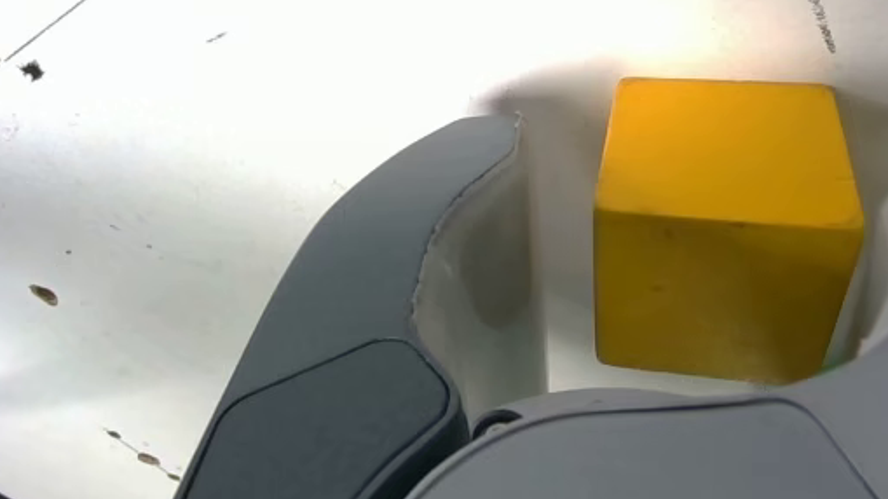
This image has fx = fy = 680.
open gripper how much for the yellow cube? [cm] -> Roughly 3.8 cm.
